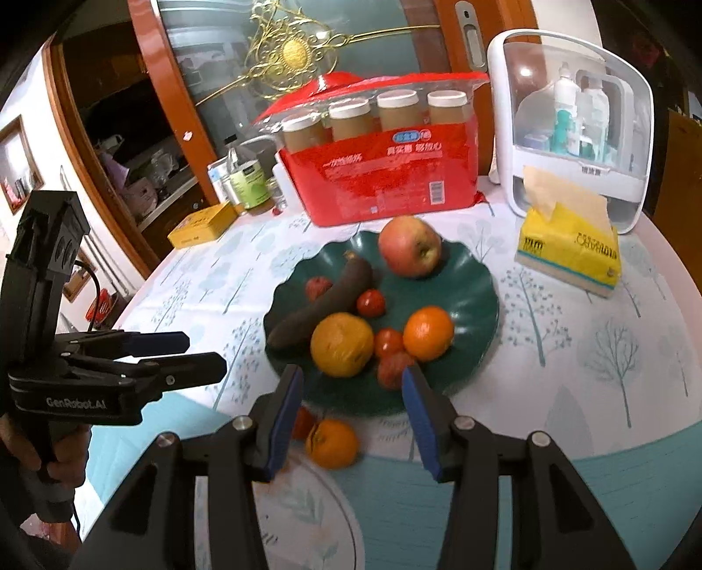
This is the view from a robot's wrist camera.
Name the smaller of the two real objects: the red tomato at pixel [371, 301] or the apple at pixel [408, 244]. Format: JSON
=> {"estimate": "red tomato"}
In the camera's frame, what displacement brings the apple at pixel [408, 244] to where the dark green scalloped plate at pixel [459, 286] is? Give left/right, up/down and forward/back. Answer in centimetres. Use signs: + is left and down and forward. Format: JSON
=> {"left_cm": -5.9, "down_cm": 4.1, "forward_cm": 0.9}
